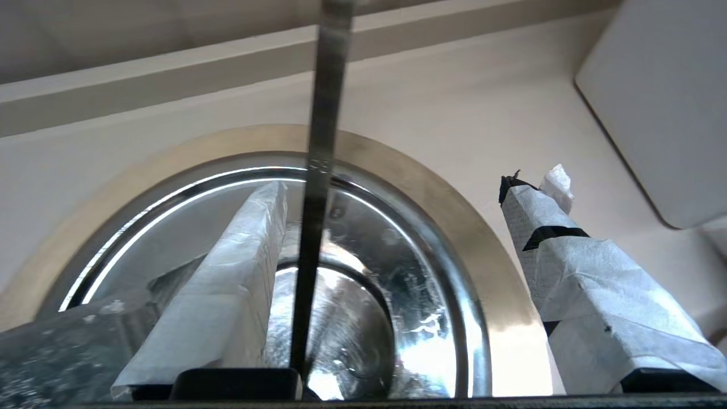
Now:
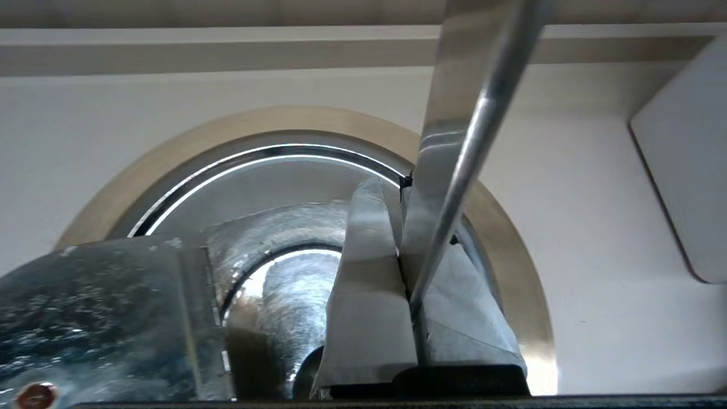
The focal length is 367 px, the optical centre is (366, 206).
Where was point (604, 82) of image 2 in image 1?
[544, 46]
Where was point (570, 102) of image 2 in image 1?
[514, 72]
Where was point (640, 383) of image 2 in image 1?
hidden
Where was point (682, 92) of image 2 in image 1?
[618, 43]
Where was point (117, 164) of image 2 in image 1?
[53, 229]
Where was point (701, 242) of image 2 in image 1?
[665, 189]
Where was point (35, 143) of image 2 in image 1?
out of view
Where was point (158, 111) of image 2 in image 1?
[89, 163]
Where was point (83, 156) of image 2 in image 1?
[13, 228]
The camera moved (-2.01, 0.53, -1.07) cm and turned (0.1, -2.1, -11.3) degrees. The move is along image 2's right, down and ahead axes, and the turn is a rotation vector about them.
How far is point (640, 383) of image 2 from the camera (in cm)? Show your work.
Match in image 1: hidden, so can't triangulate
Depth: about 23.5 cm
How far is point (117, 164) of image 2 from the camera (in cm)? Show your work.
Match in image 1: (53, 229)
Lens distortion: small
Without the rotation = (53, 229) rotated by (-0.1, 2.1, 11.3) degrees = (77, 170)
Parallax in x = 77 - 117 = -40 px
Pixels from centre = 77 - 366 = -289 px
Depth = (focal length * move right - pixels from centre * move ahead) / parallax = (367 * (-2.01) - (-289) * (-1.07)) / (-40) = (-737.67 - 309.23) / (-40) = -1046.9 / (-40) = 26.2 cm
